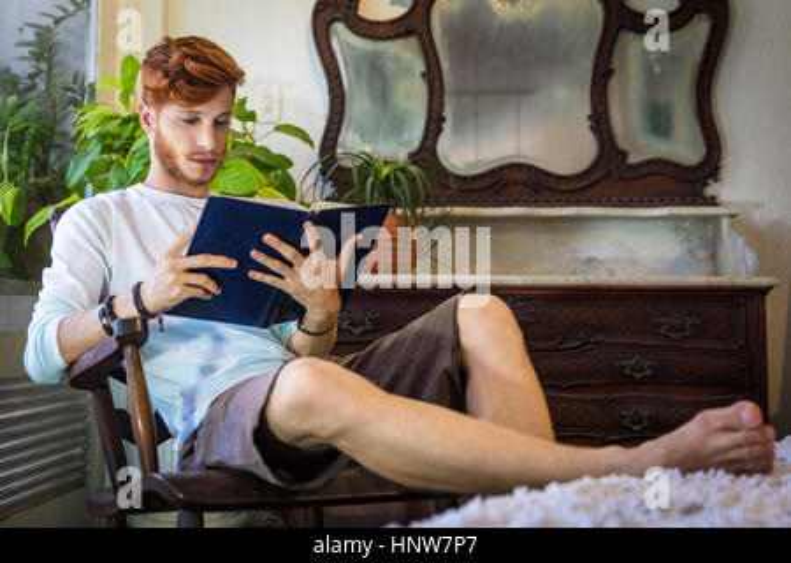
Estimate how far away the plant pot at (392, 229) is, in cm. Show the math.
Edge pixels: (394, 211), (376, 273)
Real size: about 20.8 cm
Size in the image = sqrt((394 - 376)^2 + (273 - 211)^2) = 65 px
Focal length: about 740 px
Depth = focal length * real size / size in the image = 740 * 20.8 / 65 = 236.8 cm
